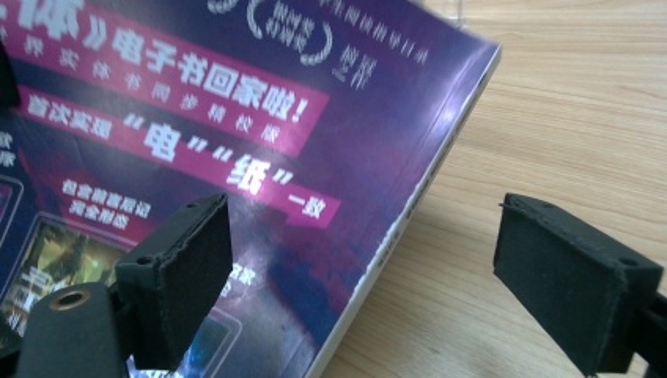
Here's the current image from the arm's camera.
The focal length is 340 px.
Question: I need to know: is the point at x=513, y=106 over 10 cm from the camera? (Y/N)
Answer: Y

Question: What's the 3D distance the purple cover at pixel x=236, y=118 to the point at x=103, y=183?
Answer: I'd say 5.1 cm.

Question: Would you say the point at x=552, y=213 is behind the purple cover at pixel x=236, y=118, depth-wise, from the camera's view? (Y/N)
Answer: N

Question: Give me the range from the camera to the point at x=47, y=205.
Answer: 11.7 cm, roughly.

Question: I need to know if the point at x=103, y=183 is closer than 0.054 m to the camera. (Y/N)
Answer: N

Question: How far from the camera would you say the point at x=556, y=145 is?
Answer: Depth: 18.7 cm.

